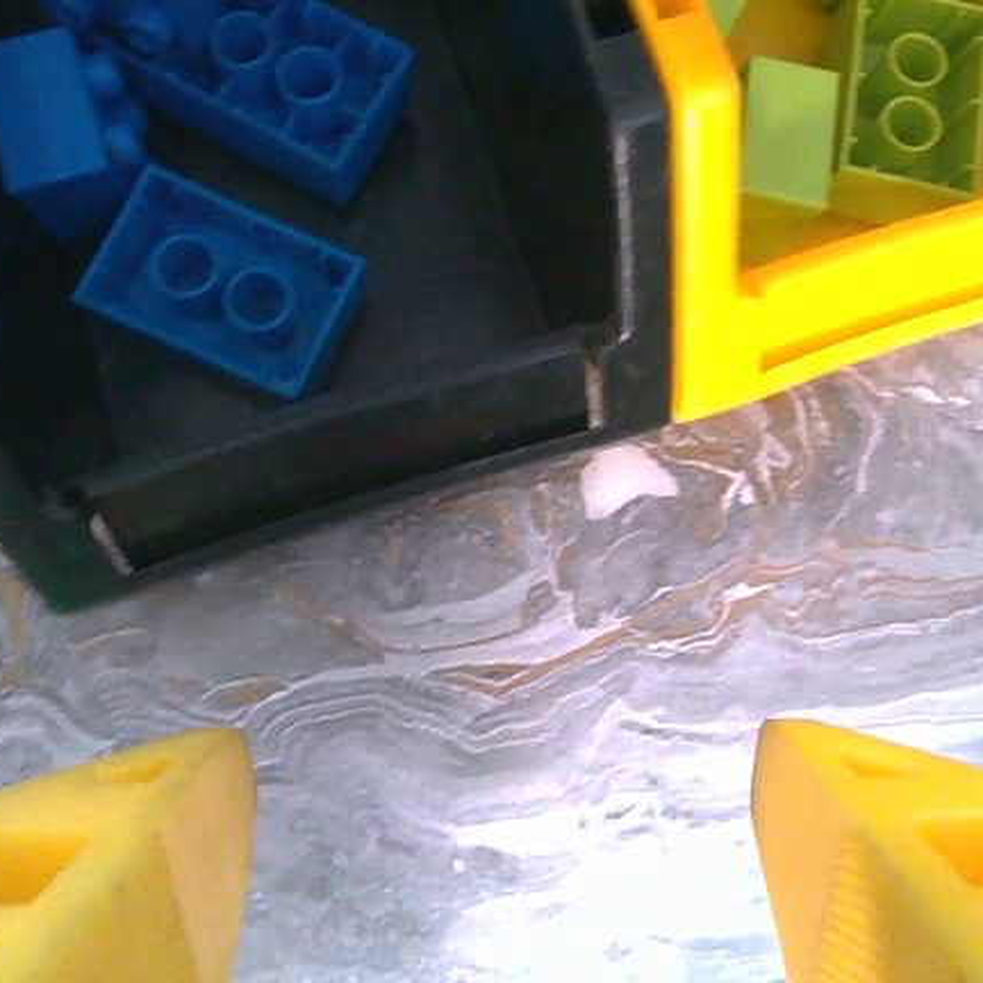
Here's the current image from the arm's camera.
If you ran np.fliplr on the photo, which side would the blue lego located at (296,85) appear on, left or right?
right

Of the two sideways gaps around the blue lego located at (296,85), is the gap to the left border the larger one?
no

